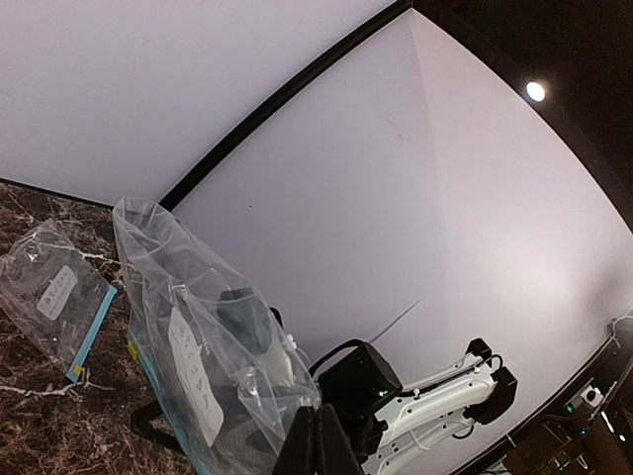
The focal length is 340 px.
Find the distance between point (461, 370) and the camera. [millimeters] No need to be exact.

Roughly 395 millimeters from the viewpoint.

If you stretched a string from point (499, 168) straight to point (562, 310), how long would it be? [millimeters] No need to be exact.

About 358 millimeters apart.

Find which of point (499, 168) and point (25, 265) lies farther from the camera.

Looks like point (499, 168).

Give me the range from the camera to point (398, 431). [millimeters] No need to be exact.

Point (398, 431) sits about 337 millimeters away.

